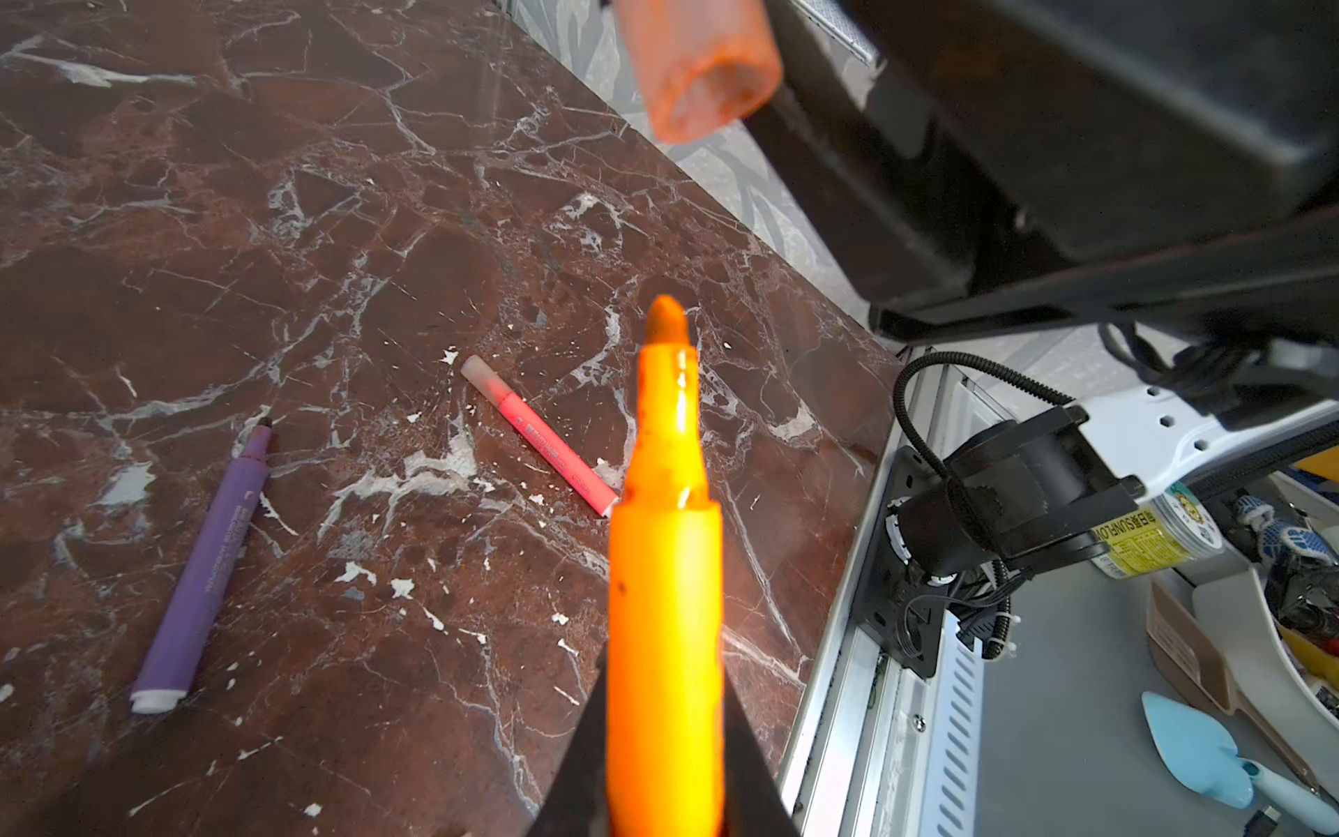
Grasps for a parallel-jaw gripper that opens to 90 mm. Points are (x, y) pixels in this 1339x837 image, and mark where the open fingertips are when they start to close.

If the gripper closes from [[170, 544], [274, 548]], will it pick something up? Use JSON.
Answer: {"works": true}

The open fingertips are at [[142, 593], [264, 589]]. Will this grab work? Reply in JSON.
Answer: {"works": true}

